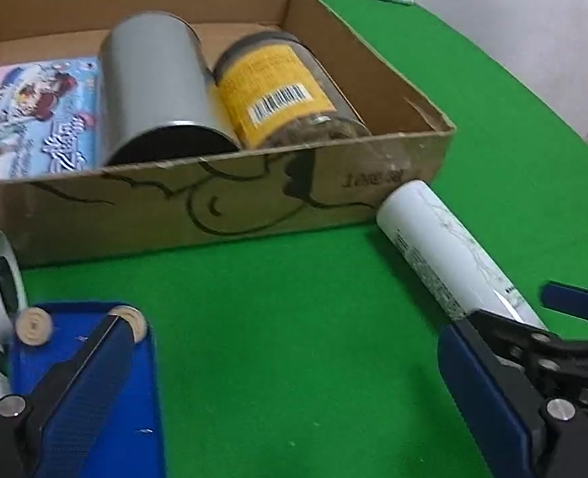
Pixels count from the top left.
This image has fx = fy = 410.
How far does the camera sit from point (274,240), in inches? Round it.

Maybe 10 in.

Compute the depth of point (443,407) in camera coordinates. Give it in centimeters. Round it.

It's about 20 cm away.

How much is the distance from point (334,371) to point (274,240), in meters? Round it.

Straight line: 0.09 m.

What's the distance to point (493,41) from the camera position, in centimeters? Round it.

Estimated at 118 cm.

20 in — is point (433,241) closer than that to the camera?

Yes.

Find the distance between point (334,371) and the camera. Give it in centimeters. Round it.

The depth is 20 cm.

